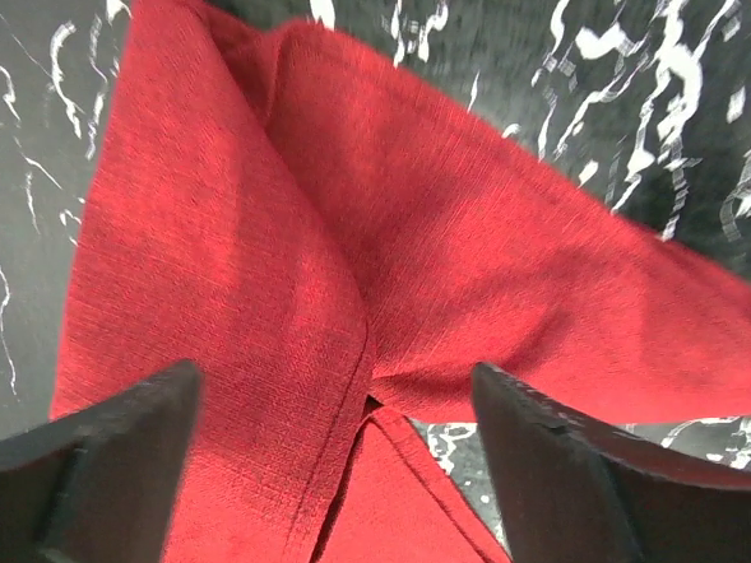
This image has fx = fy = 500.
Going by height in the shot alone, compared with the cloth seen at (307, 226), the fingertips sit lower.
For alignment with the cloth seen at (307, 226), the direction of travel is left.
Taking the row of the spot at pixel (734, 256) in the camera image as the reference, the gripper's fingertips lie below it.
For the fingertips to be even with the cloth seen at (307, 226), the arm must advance 2 inches.
